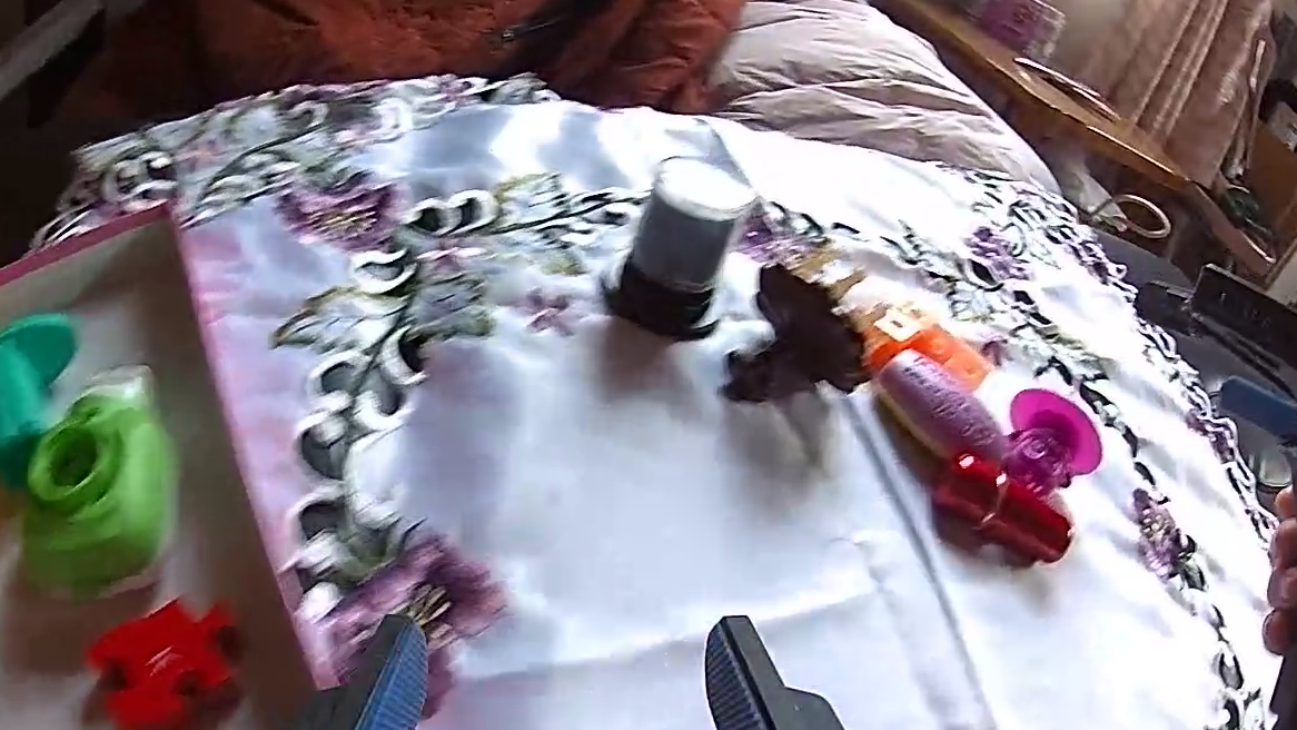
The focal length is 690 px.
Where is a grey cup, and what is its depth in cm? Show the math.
Pixel: (686, 250)
Endpoints: (636, 230), (723, 265)
Span in the image = sqrt((723 - 636)^2 + (265 - 230)^2) = 94 px
True span: about 3.9 cm
Distance = focal length * true span / span in the image = 690 * 3.9 / 94 = 28.6 cm
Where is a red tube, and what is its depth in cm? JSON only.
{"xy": [1003, 506], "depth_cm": 24.3}
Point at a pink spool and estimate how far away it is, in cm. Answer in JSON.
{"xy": [1053, 440], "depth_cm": 25.7}
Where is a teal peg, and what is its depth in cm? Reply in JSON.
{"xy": [2, 384], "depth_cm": 18.3}
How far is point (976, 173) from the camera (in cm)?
51.7
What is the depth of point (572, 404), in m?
0.257
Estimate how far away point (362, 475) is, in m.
0.230
